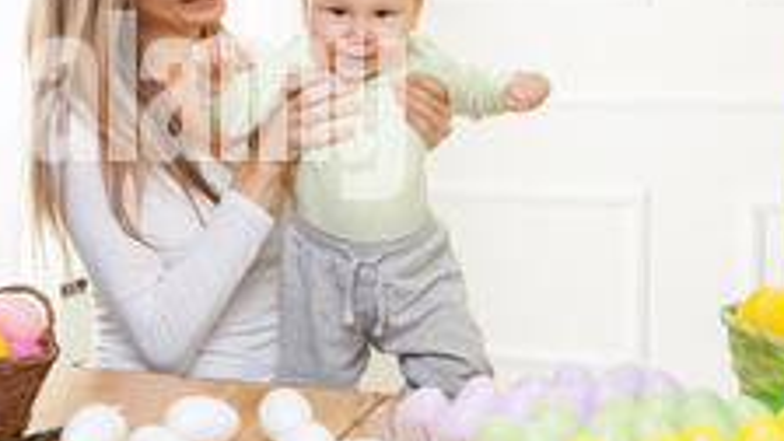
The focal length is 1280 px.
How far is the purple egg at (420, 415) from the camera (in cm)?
108.9
